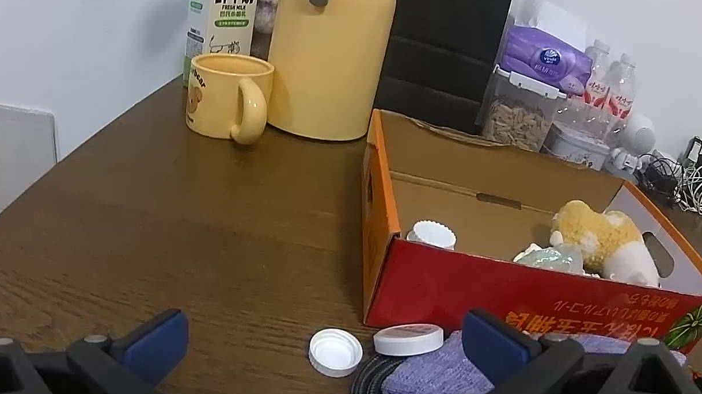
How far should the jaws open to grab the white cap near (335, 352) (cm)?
3.2 centimeters.
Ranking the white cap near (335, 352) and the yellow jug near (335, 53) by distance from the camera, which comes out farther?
The yellow jug.
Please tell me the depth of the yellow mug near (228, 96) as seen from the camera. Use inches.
16.9 inches.
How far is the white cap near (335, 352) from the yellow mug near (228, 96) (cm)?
29.7 centimeters.
